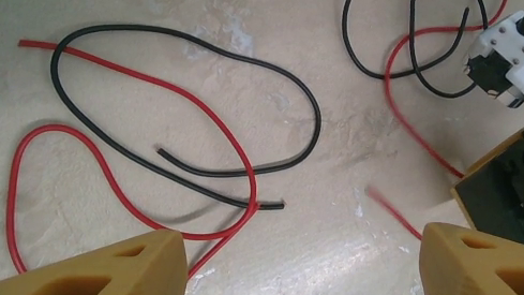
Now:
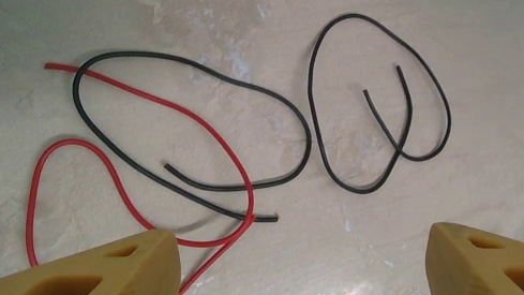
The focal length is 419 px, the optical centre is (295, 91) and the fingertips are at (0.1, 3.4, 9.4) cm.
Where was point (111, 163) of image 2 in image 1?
[99, 150]
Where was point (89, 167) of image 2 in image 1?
[74, 155]
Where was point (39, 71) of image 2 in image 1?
[12, 49]
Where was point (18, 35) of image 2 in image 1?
out of view
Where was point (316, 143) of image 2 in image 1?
[326, 122]
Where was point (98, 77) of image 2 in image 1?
[79, 55]
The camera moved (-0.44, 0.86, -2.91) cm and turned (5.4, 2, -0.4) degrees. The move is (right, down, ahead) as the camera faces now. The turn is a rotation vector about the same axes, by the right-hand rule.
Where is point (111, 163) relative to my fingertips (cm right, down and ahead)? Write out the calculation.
Same point in image 1: (99, 150)
Lens distortion: small
Corrected for the turn = (99, 150) rotated by (-5.4, -2, 0.4) degrees = (77, 191)
Disparity in x = 77 - 111 = -34 px
Pixels from centre = 77 - 295 = -218 px
Depth = (focal length * move right - pixels from centre * move ahead) / disparity = (419 * (-0.44) - (-218) * (-2.91)) / (-34) = (-184.36 - 634.38) / (-34) = -818.74 / (-34) = 24.1 cm
Right of the camera = (x - centre x) * depth / focal length = (111 - 295) * 24.1 / 419 = -10.6 cm
Down from the camera = (y - centre y) * depth / focal length = (163 - 91) * 24.1 / 419 = 4.1 cm
Offset = (right, down, depth) - fingertips = (-10.6, 4.1, 24.1) - (0.1, 3.4, 9.4) = (-10.7, 0.7, 14.7) cm
Would closing now pinch that exact spot? no
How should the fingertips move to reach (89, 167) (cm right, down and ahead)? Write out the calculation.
Same point in image 1: (74, 155)
Lens distortion: small
Corrected for the turn = (74, 155) rotated by (-5.4, -2, 0.4) degrees = (50, 196)
Disparity in x = 50 - 89 = -39 px
Pixels from centre = 50 - 295 = -245 px
Depth = (focal length * move right - pixels from centre * move ahead) / disparity = (419 * (-0.44) - (-245) * (-2.91)) / (-39) = (-184.36 - 712.95) / (-39) = -897.31 / (-39) = 23.0 cm
Right of the camera = (x - centre x) * depth / focal length = (89 - 295) * 23.0 / 419 = -11.3 cm
Down from the camera = (y - centre y) * depth / focal length = (167 - 91) * 23.0 / 419 = 4.2 cm
Offset = (right, down, depth) - fingertips = (-11.3, 4.2, 23.0) - (0.1, 3.4, 9.4) = (-11.4, 0.8, 13.6) cm
Would closing now pinch that exact spot? no
